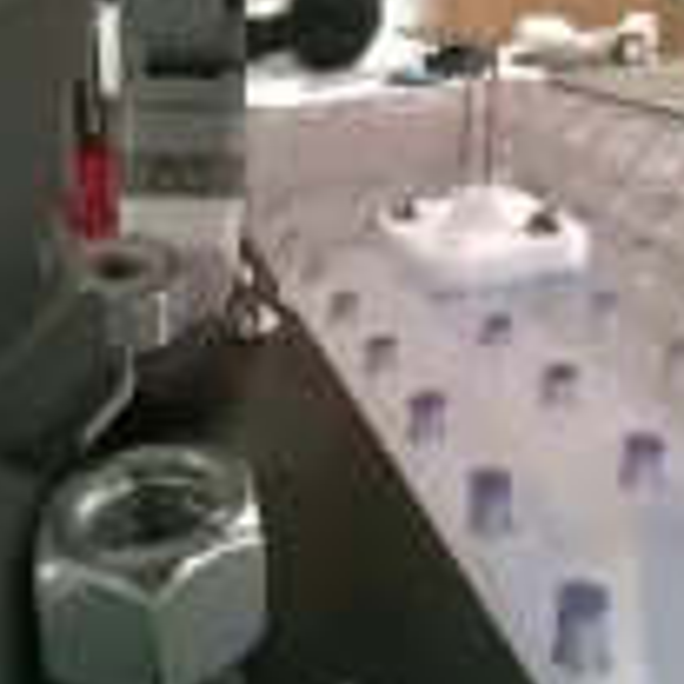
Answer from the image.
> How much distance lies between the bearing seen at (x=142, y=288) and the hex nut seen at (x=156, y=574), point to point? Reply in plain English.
The segment joining the bearing seen at (x=142, y=288) and the hex nut seen at (x=156, y=574) has a length of 7.0cm.
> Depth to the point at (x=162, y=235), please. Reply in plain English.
The distance from the camera to the point at (x=162, y=235) comes out to 14.9cm.
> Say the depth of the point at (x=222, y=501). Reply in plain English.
The image puts the point at (x=222, y=501) at a depth of 8.1cm.
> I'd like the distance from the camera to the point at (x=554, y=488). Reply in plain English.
The distance from the camera to the point at (x=554, y=488) comes out to 13.1cm.
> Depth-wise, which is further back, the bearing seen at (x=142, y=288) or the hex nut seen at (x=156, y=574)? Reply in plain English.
Of the bearing seen at (x=142, y=288) and the hex nut seen at (x=156, y=574), the more distant from the viewpoint is the bearing.
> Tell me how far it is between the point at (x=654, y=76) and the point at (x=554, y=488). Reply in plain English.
The straight-line distance between the point at (x=654, y=76) and the point at (x=554, y=488) is 34.5cm.
